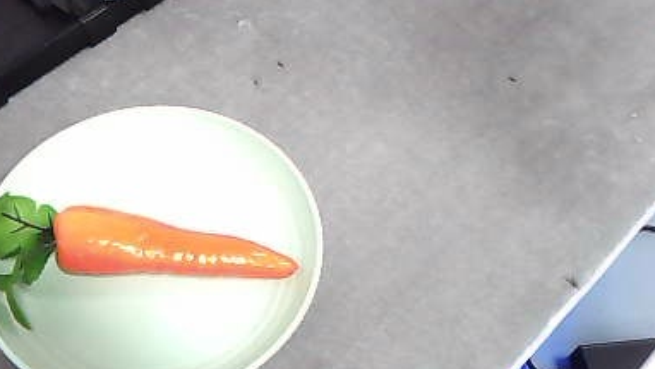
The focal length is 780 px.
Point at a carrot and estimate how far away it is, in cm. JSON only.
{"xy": [100, 241], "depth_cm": 44.8}
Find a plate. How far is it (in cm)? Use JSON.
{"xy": [131, 342], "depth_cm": 44.6}
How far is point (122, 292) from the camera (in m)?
0.46
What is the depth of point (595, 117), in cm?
53.7
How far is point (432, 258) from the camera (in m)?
0.48
